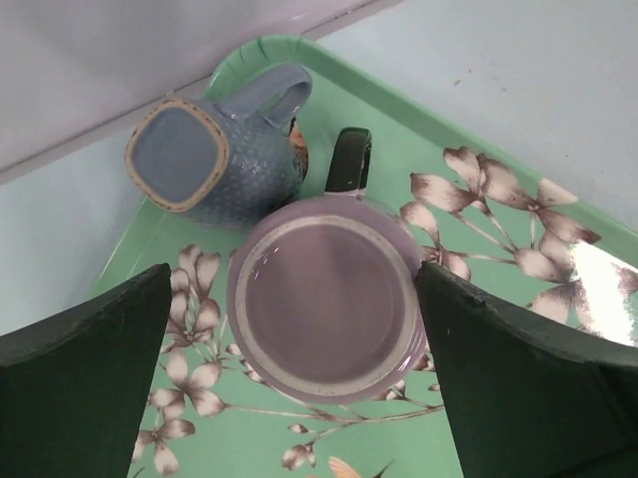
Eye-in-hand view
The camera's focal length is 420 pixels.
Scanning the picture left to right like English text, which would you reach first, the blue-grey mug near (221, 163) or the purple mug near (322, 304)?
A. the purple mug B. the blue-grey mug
B.
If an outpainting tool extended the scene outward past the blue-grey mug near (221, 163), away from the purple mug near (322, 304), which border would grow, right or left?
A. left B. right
A.
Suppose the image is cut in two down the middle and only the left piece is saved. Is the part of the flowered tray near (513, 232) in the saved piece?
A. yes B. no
B.
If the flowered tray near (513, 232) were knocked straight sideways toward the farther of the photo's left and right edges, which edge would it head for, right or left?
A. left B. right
A.
